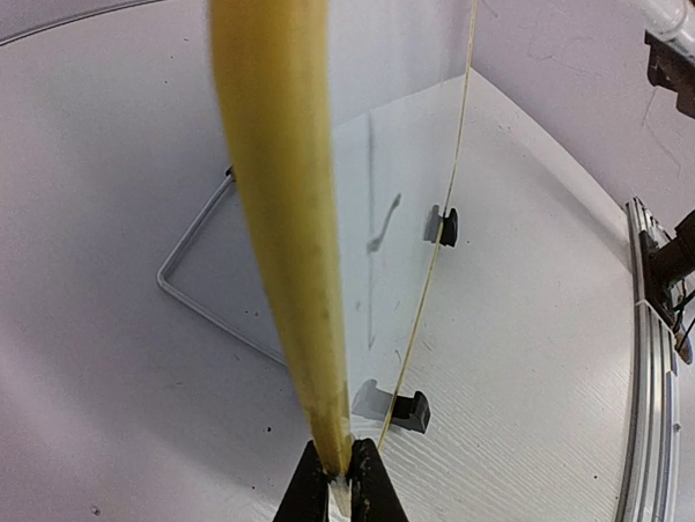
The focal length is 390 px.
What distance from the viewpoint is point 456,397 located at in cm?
24.6

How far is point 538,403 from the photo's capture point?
0.895ft

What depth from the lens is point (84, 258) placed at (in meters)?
0.190

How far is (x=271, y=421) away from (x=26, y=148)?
0.803 feet

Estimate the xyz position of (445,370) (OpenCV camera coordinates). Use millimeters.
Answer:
(66, 74, 255)

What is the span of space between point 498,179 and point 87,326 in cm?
42.5

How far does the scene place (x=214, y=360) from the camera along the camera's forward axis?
0.196 meters

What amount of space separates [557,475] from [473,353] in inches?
4.83

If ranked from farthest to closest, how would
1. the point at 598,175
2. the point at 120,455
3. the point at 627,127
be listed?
the point at 598,175
the point at 627,127
the point at 120,455

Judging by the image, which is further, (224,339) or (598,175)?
(598,175)

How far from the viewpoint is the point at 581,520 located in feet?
0.744

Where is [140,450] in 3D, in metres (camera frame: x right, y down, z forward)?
(-0.098, 0.091, 0.155)

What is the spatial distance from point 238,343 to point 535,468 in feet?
0.742

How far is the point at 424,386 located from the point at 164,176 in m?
0.221

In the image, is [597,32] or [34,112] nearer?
[34,112]

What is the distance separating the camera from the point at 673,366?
0.388 metres

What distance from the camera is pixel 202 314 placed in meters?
0.207

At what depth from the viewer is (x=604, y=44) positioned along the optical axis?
1.668 feet

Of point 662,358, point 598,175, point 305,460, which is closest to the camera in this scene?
point 305,460

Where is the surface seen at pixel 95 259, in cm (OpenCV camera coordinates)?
(-14.3, 0.0, 19.3)

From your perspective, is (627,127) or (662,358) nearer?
(662,358)

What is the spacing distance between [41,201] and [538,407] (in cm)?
38.0

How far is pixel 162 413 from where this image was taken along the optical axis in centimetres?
16.9
